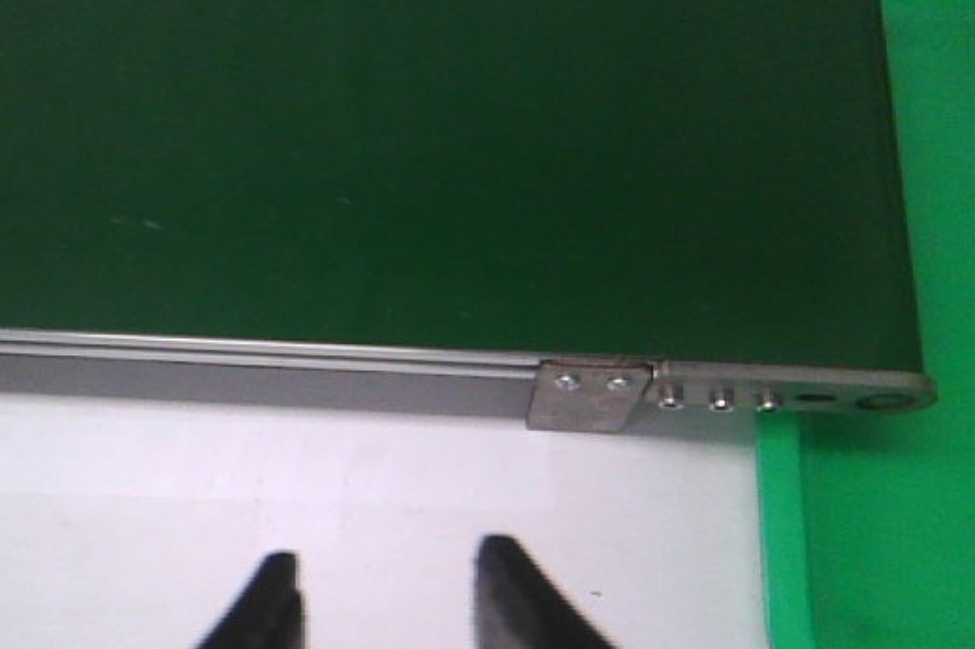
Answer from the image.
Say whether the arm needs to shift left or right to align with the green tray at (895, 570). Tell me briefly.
Right for the green tray at (895, 570).

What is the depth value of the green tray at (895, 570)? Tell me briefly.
308 mm, roughly.

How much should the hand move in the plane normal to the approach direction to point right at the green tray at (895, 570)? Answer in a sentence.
You'd move 167 mm right and 101 mm down.

